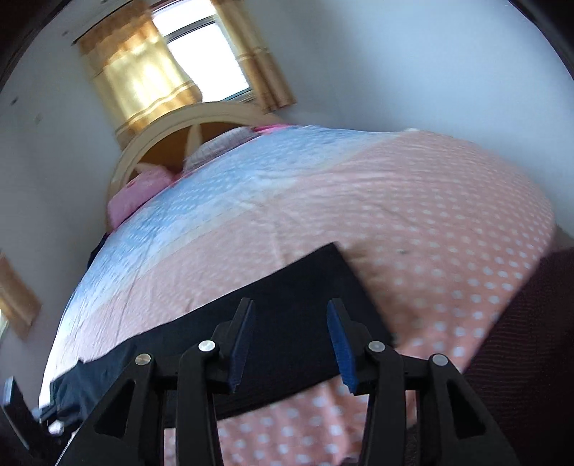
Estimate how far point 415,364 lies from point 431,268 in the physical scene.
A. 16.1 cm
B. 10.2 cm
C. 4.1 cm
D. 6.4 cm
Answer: A
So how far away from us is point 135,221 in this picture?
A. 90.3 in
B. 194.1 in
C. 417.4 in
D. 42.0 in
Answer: D
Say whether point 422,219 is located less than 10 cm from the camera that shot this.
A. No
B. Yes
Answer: A
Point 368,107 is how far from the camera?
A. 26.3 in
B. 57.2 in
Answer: B
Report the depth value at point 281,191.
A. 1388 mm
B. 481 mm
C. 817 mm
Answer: B
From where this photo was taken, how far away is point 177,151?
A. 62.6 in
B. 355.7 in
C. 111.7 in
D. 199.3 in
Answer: A
